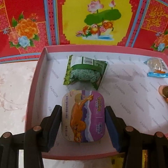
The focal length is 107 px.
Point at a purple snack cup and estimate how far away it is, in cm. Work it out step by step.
Pixel: (84, 116)
Edges: (61, 116), (104, 116)
Apparent size = 104 − 61 = 43 px
Physical size ≈ 4.5 cm
Depth = focal length × physical size / apparent size = 107 × 4.5 / 43 = 11.2 cm
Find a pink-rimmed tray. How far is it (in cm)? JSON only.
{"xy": [34, 83], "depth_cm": 13.7}
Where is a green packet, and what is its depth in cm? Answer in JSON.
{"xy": [84, 73], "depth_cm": 14.9}
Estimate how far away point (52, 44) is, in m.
0.181
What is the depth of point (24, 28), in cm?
14.6
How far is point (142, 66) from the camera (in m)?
0.211
